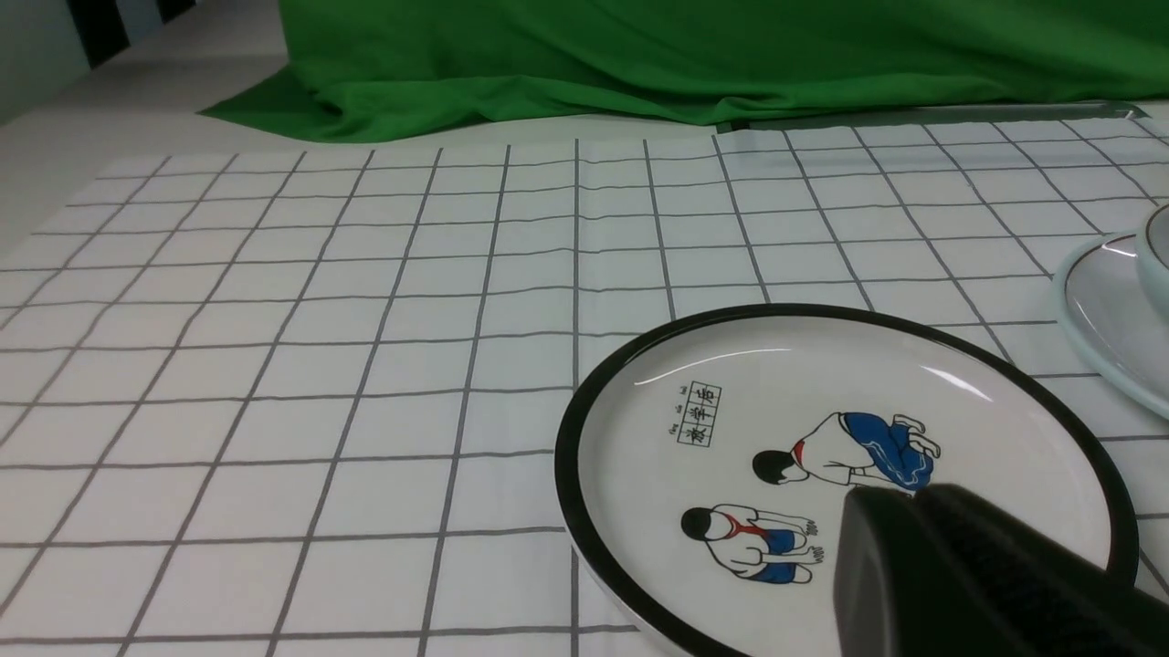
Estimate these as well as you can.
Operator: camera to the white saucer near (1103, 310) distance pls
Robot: 362 millimeters.
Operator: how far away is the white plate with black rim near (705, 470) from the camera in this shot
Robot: 301 millimeters.
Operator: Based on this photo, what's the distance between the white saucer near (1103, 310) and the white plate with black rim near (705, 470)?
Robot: 201 millimeters.
